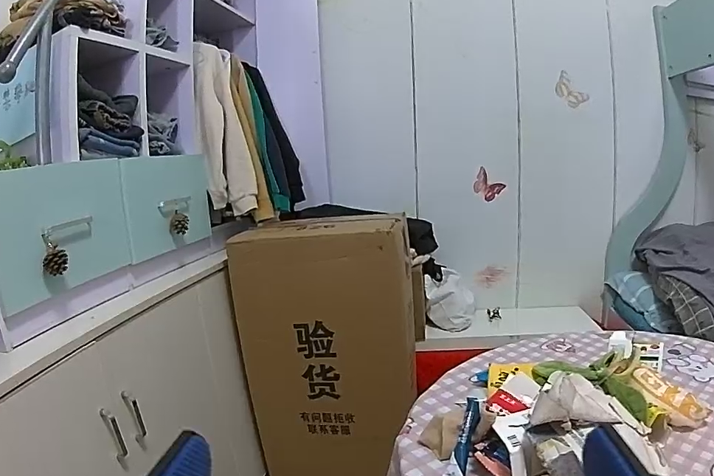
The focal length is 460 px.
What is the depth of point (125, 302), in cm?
77.5
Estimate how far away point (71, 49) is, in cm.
61.7
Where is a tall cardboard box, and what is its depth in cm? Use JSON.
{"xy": [319, 292], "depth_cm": 109.4}
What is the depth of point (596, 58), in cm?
145.1
